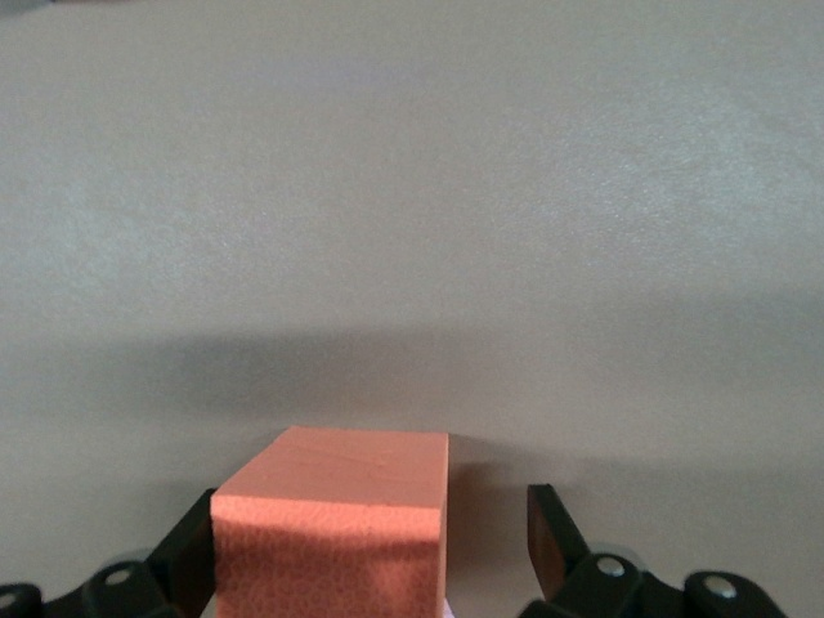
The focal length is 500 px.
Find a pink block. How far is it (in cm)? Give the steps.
Position in the image: (330, 522)
Endpoints: (213, 522), (444, 522)
Size in pixels = 444 - 213 = 231 px
Actual size ≈ 5.8 cm
Distance = focal length × actual size / size in pixels = 500 × 5.8 / 231 = 12.6 cm
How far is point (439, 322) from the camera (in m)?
0.179
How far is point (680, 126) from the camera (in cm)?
16.5
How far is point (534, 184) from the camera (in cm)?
17.2
